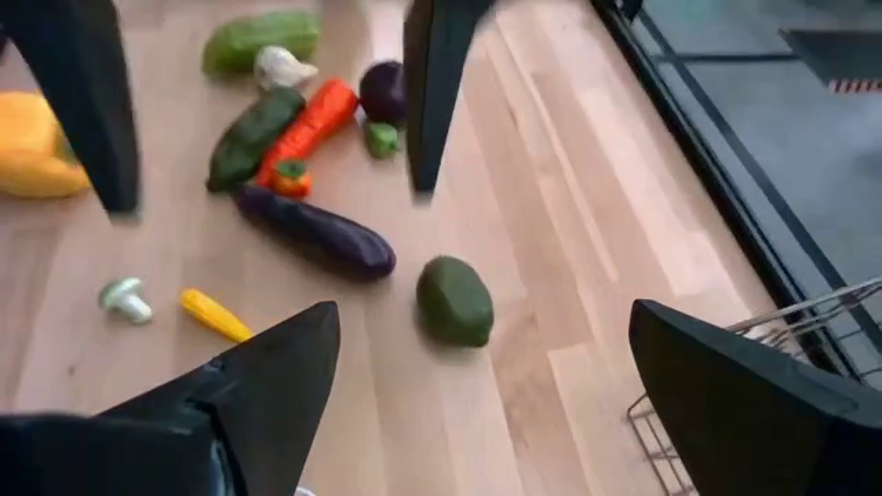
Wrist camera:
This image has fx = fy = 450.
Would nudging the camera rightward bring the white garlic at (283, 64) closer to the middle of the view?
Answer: no
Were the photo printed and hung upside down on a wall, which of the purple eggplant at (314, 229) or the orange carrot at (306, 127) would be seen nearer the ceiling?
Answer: the purple eggplant
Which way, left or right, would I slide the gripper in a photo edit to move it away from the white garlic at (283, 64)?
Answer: right
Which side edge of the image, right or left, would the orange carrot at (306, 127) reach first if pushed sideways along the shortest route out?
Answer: left
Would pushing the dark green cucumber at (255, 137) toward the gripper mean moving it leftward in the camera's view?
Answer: no
